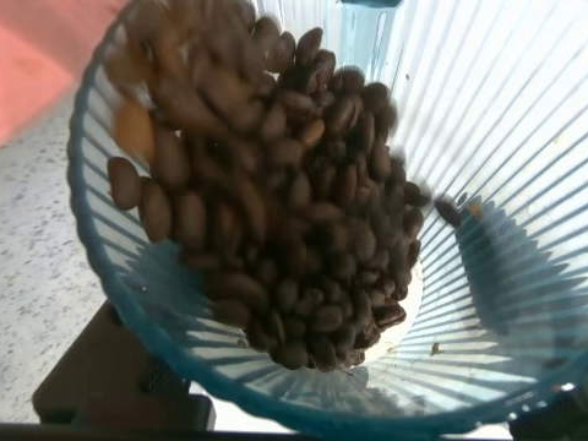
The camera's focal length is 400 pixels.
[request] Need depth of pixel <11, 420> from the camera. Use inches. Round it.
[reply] approx. 10 in
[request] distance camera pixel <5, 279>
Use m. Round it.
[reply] approx. 0.20 m
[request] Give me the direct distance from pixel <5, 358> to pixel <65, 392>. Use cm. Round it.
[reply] approx. 20 cm
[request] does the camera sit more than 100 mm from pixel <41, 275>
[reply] yes
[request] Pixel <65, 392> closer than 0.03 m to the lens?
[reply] no
